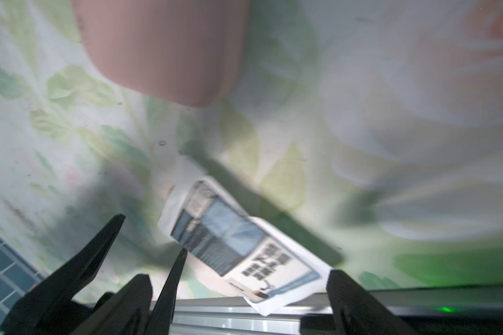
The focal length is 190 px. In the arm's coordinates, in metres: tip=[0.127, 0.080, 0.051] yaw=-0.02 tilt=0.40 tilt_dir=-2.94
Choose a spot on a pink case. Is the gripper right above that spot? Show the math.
Pink case: pixel (163, 42)
Where the gripper would land: (258, 218)
Error right in the image ≈ -0.037 m
Error up in the image ≈ 0.092 m
Image right, in the arm's axes = (cos(yaw), sin(yaw)) = (cos(-0.02), sin(-0.02)) = (1.000, -0.020)
Image up, in the arm's axes = (-sin(yaw), cos(yaw)) = (0.020, 1.000)
Move = error right · image right + error up · image up = -0.037 · (1.000, -0.020) + 0.092 · (0.020, 1.000) = (-0.035, 0.093) m
Target = tip + move = (0.127, 0.080) + (-0.035, 0.093) = (0.092, 0.173) m
Distance to move = √((-0.035)² + 0.093²) = 0.099 m
Lined up (within 0.02 m)? 0.099 ≥ 0.02, so no
